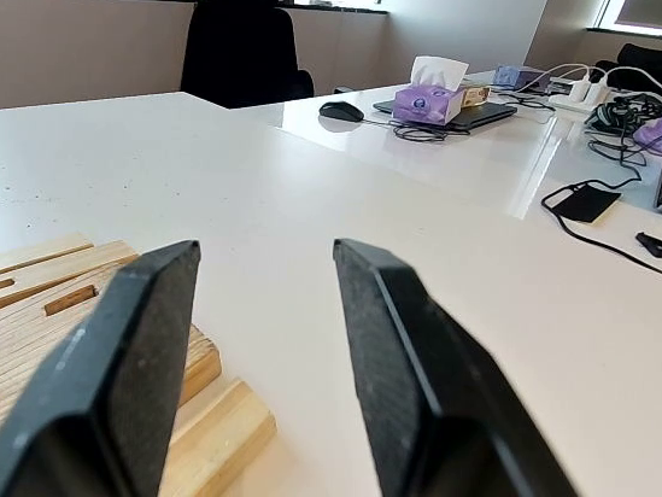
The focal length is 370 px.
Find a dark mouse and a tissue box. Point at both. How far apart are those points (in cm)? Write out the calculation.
Dark mouse: at (339, 110), depth ≈ 80.9 cm
Tissue box: at (420, 104), depth ≈ 76.2 cm
Offset across the image ≈ 16.0 cm
Depth offset = 80.9 - 76.2 = 4.7 cm
Distance = √(offset across the image² + depth offset²) = √(16.0² + 4.7²) = 16.7 cm
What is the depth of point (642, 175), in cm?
61.5
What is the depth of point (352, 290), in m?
0.09
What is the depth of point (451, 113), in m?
0.77
